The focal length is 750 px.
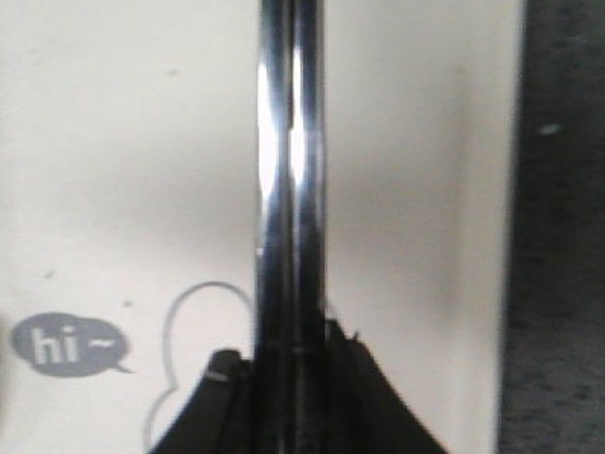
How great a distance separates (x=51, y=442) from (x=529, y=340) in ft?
0.441

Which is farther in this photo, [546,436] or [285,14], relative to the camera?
[546,436]

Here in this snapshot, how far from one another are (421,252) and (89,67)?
10.0cm

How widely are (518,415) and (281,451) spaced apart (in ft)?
0.410

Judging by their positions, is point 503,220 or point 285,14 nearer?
point 285,14

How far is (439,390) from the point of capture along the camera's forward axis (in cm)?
20.6

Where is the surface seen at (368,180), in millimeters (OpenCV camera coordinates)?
(17, -12, 198)

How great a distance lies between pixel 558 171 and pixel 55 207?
0.438 ft

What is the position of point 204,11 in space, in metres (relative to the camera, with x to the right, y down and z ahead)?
(-0.025, -0.056, 0.192)

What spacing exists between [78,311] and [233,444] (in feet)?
0.422

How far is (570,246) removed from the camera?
20.2cm

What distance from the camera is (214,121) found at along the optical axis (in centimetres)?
19.6

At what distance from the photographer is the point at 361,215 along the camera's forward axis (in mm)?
200

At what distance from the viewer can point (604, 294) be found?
0.669 ft

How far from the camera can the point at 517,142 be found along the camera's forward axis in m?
0.198

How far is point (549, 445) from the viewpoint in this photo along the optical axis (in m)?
0.210

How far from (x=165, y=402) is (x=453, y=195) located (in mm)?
97

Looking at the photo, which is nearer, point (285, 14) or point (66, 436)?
point (285, 14)

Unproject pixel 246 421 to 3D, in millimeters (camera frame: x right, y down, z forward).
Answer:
(-7, 25, 96)

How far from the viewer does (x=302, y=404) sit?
104mm

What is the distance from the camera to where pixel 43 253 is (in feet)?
0.663
